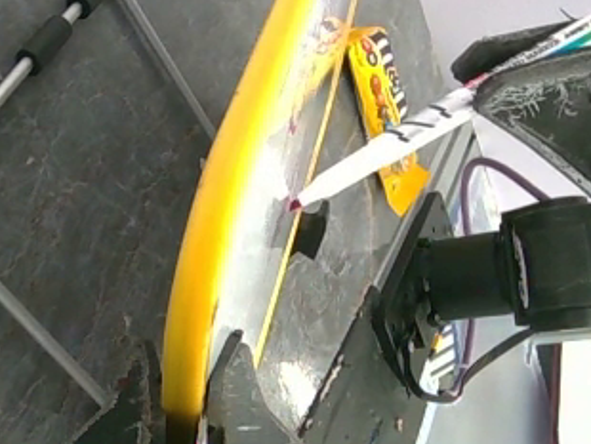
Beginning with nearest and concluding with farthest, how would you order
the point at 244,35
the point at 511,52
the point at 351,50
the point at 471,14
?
the point at 511,52, the point at 244,35, the point at 351,50, the point at 471,14

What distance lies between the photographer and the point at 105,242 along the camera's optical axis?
11.13 inches

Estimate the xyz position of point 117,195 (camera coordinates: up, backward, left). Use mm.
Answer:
(11, -294, 71)

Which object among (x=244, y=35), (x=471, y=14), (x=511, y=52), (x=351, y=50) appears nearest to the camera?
(x=511, y=52)

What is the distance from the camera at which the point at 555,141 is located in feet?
0.84

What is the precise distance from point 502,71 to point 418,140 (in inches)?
1.25

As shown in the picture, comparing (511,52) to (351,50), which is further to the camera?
(351,50)

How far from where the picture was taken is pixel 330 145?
0.49 meters

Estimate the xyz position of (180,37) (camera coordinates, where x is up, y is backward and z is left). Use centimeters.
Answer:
(8.7, -35.6, 5.5)

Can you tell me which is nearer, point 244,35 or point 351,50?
point 244,35

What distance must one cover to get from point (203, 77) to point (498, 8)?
18.99 inches

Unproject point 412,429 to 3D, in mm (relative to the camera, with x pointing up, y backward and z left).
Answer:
(-146, -531, -81)

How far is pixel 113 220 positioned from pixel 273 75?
0.19 metres

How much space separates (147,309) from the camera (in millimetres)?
299

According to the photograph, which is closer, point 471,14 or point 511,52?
point 511,52

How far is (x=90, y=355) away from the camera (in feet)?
0.87

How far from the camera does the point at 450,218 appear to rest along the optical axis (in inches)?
27.07

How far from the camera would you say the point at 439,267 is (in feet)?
1.87

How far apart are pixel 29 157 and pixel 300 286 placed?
20.3cm

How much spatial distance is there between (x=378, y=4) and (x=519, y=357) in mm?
441

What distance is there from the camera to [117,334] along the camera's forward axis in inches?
11.00

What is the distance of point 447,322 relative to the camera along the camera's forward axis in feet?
1.93

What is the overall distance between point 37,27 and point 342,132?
0.27 meters
